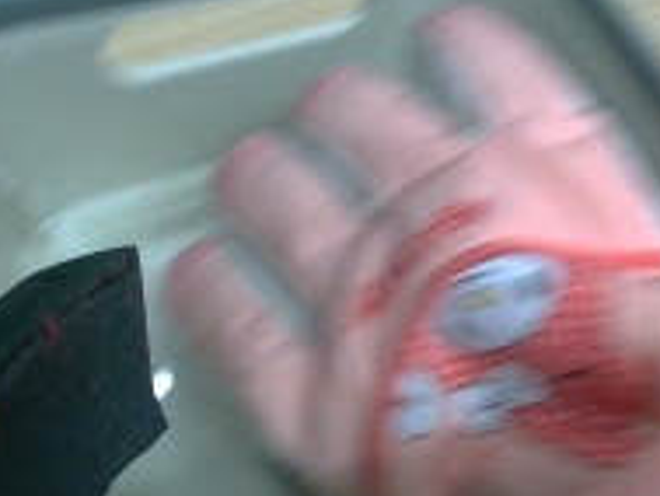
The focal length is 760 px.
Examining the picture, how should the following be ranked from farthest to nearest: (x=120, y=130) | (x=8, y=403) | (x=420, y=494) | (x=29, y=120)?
(x=120, y=130) → (x=29, y=120) → (x=420, y=494) → (x=8, y=403)

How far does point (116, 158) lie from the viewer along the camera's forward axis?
25.3 centimetres

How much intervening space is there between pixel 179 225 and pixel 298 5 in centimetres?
8.3

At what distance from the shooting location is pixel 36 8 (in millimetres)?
201

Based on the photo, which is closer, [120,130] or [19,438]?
[19,438]

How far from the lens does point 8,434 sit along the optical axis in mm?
70

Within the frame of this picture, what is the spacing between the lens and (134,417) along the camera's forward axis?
0.091 metres

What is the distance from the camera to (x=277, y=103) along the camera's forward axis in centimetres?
26.4

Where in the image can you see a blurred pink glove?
[497, 368]

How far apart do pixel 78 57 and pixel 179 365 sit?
9.4cm

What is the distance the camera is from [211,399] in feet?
0.777

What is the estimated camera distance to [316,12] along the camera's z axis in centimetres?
24.9

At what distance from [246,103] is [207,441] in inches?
4.33

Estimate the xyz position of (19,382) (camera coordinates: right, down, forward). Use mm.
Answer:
(-28, 12, 72)

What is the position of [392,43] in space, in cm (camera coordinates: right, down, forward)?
(2.2, -7.1, 26.3)

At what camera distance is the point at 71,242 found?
0.258 metres

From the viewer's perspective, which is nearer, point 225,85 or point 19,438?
point 19,438
